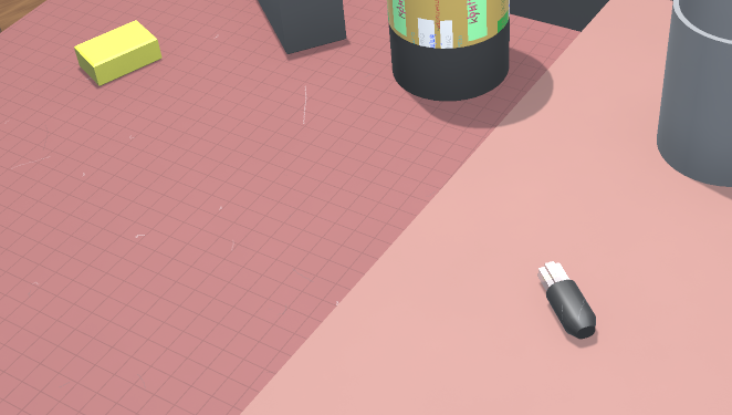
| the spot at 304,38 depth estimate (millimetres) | 742 |
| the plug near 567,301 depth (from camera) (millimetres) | 547 |
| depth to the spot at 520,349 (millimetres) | 544 |
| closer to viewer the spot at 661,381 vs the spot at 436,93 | spot at 661,381 |
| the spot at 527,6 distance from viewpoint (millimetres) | 1139 |
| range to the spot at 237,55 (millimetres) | 751 |
